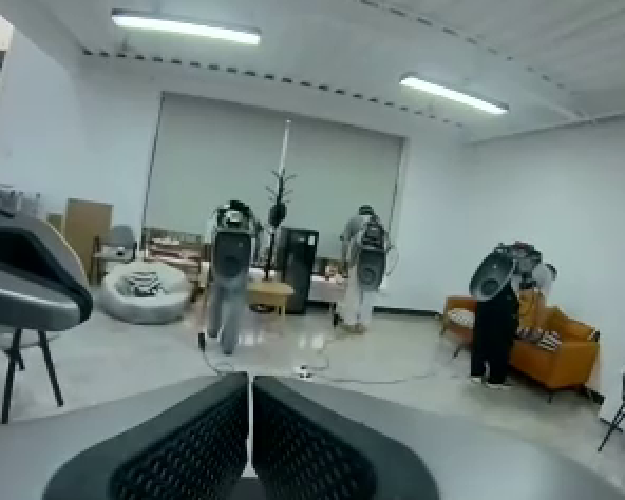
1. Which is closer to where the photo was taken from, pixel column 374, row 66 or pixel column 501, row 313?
Pixel column 501, row 313
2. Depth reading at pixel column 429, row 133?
About 4.44 m
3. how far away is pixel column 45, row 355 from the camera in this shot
About 1.21 m
